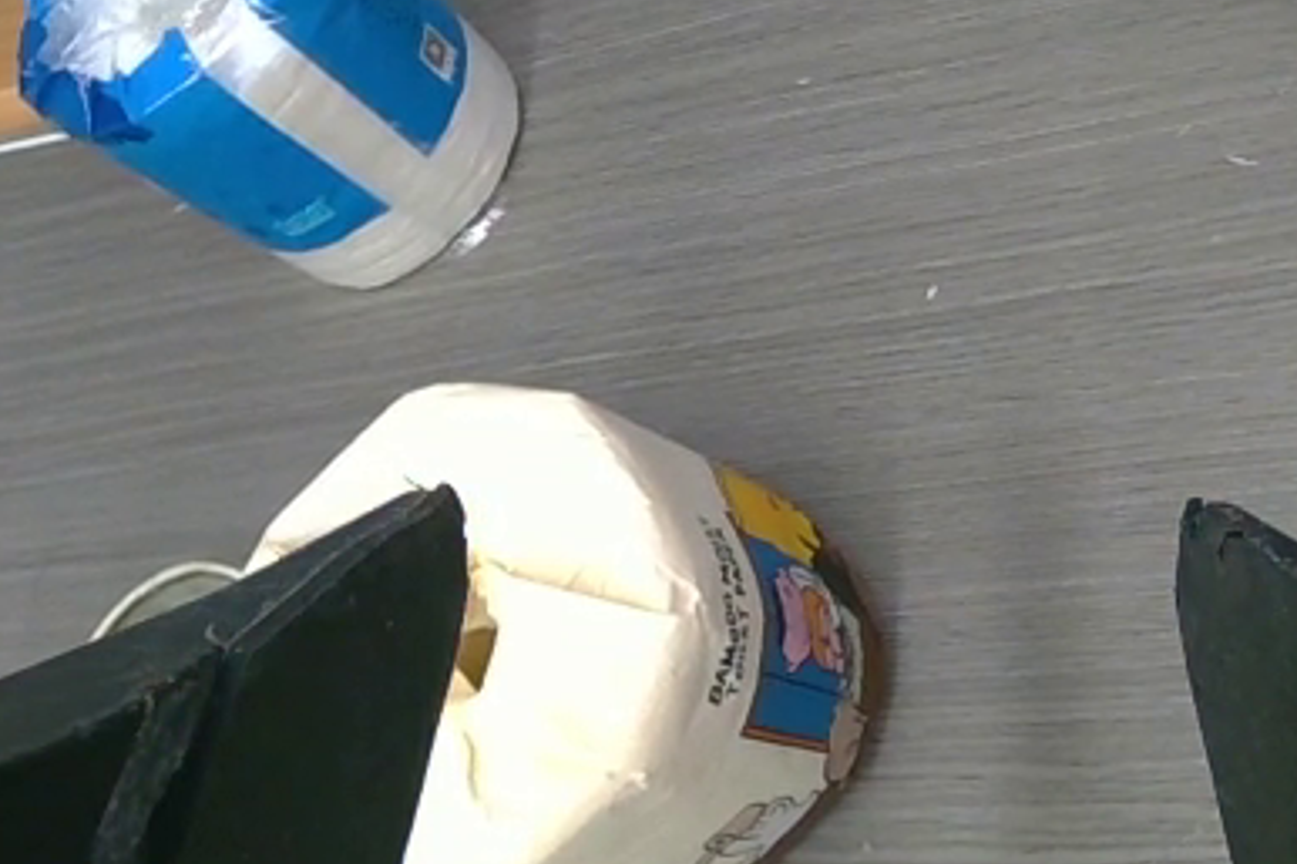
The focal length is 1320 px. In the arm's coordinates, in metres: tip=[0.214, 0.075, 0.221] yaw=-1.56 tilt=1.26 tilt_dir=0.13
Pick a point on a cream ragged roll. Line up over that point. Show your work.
Cream ragged roll: pixel (670, 663)
Where the gripper would land: (1119, 726)
Gap right in the picture ≈ -0.069 m
Gap up in the picture ≈ 0.003 m
Picture right, in the arm's axes = (cos(yaw), sin(yaw)) = (cos(-1.56), sin(-1.56)) = (0.011, -1.000)
Picture up, in the arm's axes = (-sin(yaw), cos(yaw)) = (1.000, 0.011)
Move = gap right × picture right + gap up × picture up = -0.069 × (0.011, -1.000) + 0.003 × (1.000, 0.011) = (0.002, 0.069) m
Goal = tip + move = (0.214, 0.075) + (0.002, 0.069) = (0.216, 0.144) m
Distance to move = √(0.002² + 0.069²) = 0.069 m
Lined up already (within 0.02 m)? 0.069 ≥ 0.02, so no
